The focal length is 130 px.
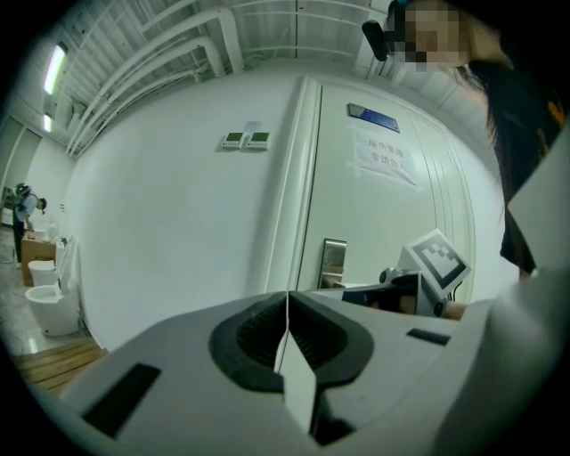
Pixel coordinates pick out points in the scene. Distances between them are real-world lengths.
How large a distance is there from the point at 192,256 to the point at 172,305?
0.726ft

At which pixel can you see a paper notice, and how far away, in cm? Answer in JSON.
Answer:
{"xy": [384, 156], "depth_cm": 44.5}

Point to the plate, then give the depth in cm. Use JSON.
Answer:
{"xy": [333, 263], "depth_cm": 38.0}

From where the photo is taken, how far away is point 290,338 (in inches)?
13.89

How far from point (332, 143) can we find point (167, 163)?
2.415ft

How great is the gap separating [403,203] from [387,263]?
239 millimetres

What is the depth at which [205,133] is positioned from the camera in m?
0.49

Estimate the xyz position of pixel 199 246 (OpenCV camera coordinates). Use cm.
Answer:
(-29.0, 6.5, 40.5)

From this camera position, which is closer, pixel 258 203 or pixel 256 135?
pixel 258 203

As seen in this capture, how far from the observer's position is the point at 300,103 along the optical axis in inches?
18.71

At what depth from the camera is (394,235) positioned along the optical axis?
0.39 m

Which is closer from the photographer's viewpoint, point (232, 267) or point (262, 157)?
point (232, 267)

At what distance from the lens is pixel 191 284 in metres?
0.38

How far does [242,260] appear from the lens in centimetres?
39.3

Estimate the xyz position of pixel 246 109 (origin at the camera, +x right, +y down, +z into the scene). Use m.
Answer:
(-0.192, -0.564, 0.510)

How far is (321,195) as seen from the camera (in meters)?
0.43

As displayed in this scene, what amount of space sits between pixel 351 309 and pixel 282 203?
1.169 feet

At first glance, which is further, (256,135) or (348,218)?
(256,135)

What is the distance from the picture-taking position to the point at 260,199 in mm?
426
